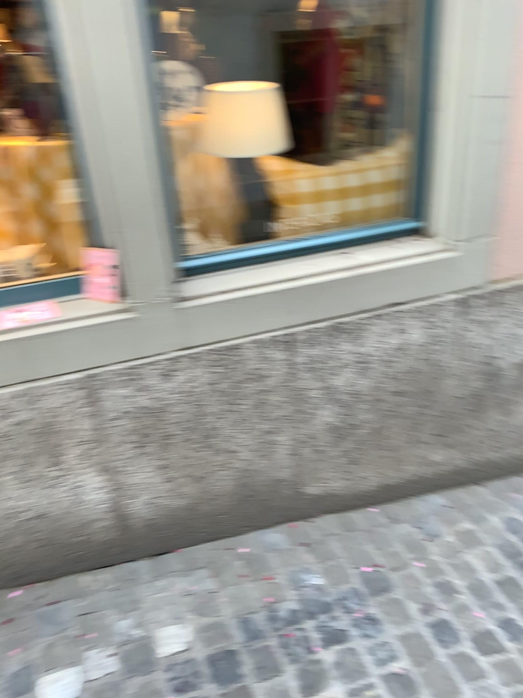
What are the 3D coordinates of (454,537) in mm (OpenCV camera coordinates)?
(702, 706, 2080)

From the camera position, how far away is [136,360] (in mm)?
1686

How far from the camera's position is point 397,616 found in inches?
69.7

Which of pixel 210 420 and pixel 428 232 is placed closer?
pixel 210 420

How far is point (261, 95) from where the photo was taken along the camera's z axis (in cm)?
173

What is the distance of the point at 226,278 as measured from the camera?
1749 mm

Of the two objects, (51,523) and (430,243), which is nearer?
(51,523)

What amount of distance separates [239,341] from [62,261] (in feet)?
2.12

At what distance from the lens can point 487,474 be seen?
2.35m

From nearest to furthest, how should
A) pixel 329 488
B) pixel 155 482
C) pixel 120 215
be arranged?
pixel 120 215, pixel 155 482, pixel 329 488

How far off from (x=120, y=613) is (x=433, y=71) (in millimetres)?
1915

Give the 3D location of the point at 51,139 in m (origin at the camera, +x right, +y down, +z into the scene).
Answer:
(-0.65, -0.63, 1.80)

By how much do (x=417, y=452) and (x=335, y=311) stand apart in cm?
71

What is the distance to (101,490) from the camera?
71.5 inches

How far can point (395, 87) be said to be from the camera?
1969 mm

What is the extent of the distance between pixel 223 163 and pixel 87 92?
67 cm

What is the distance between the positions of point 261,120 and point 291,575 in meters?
1.45

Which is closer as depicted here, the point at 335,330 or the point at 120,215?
the point at 120,215

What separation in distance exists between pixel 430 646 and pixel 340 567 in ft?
1.21

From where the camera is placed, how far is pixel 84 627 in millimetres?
1711

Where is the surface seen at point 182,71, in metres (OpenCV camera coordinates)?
(-0.29, -1.00, 2.14)

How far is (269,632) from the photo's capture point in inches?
67.5

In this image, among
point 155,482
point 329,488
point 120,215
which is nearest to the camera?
point 120,215
